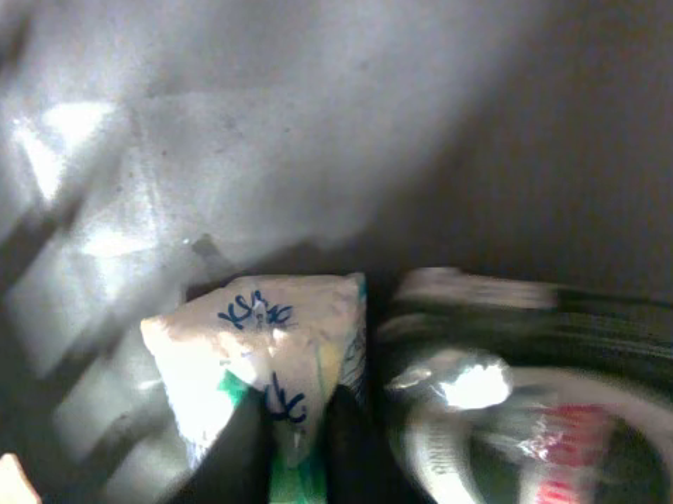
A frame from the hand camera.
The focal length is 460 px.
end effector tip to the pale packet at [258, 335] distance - 2.1 cm
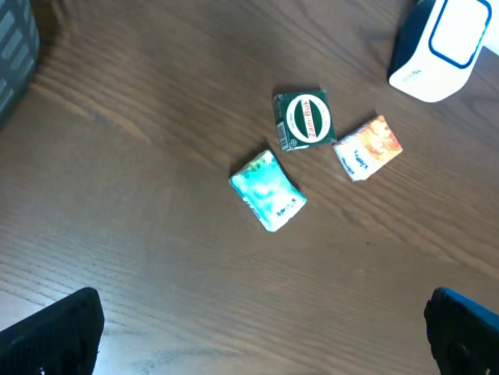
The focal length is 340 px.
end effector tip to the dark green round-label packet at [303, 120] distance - 31.9 cm
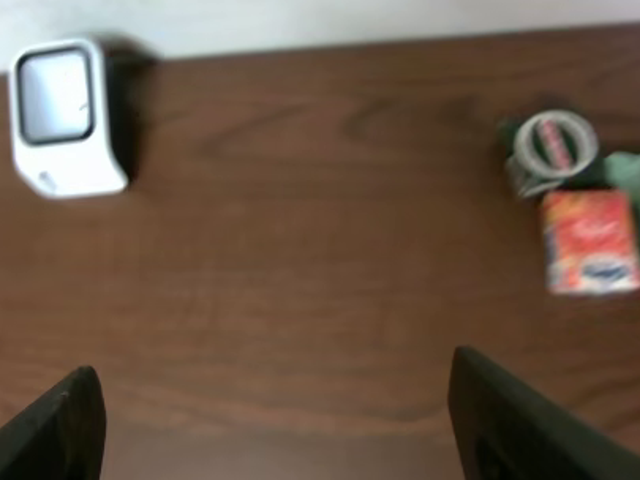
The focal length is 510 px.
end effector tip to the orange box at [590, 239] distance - 36.5 cm
